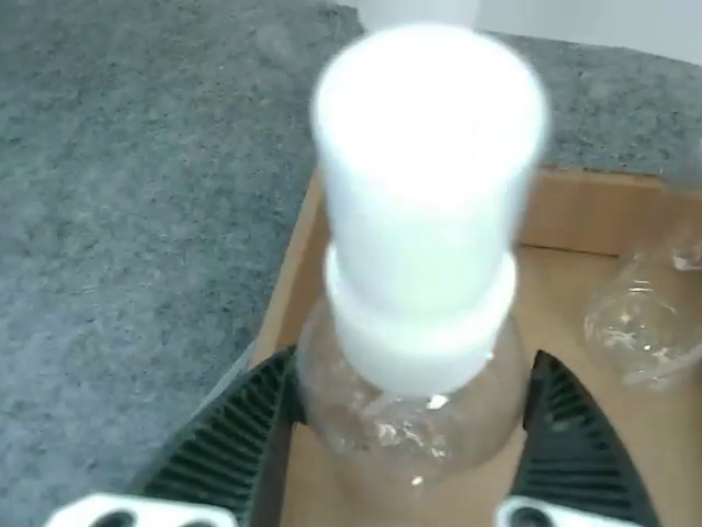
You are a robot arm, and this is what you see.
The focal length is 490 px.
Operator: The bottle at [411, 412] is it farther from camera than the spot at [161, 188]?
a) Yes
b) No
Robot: b)
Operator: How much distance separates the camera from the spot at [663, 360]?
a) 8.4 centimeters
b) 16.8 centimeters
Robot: b)
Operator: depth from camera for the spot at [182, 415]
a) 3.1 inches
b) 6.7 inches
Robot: b)
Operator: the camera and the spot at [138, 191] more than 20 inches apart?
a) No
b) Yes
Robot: a)
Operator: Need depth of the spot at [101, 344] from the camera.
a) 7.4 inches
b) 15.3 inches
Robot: a)
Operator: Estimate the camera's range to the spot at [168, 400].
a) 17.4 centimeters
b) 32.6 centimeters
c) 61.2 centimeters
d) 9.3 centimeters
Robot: a)
